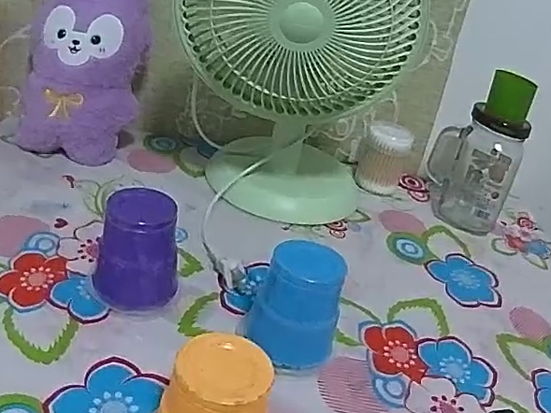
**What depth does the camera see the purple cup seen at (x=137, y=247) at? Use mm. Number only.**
409

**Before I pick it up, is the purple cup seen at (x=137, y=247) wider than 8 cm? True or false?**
False.

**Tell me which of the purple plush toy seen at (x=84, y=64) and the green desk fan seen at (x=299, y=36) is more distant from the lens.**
purple plush toy

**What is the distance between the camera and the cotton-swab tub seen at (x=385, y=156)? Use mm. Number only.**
655

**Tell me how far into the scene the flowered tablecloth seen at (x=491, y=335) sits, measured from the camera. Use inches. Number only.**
18.9

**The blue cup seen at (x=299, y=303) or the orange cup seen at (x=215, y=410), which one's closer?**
orange cup

